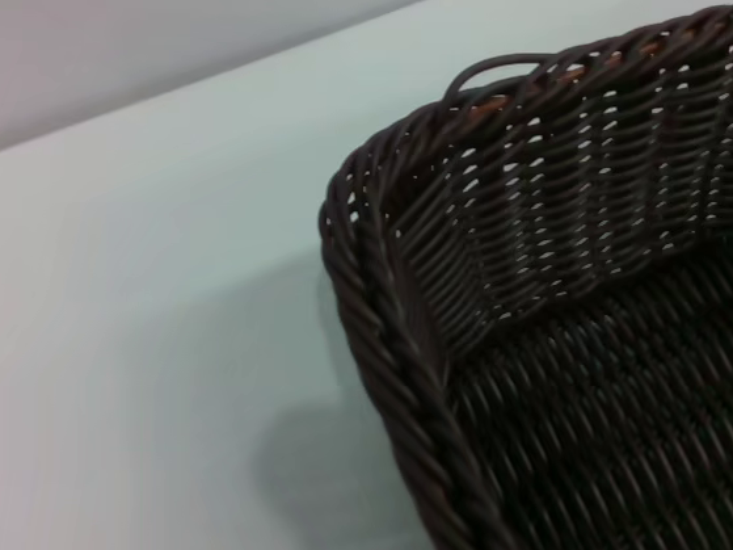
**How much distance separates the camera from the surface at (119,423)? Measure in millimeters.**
The depth of the surface at (119,423) is 369 mm.

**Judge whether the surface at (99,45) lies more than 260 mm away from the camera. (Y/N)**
Y.

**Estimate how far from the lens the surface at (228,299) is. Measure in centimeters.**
Along the camera's viewing axis, the surface at (228,299) is 39.6 cm out.

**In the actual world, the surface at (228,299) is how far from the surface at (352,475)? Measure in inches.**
Measured in 3D, the distance from the surface at (228,299) to the surface at (352,475) is 4.3 in.

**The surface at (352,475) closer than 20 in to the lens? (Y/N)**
Y.

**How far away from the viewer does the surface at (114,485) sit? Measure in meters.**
The estimated depth of the surface at (114,485) from the camera is 0.355 m.

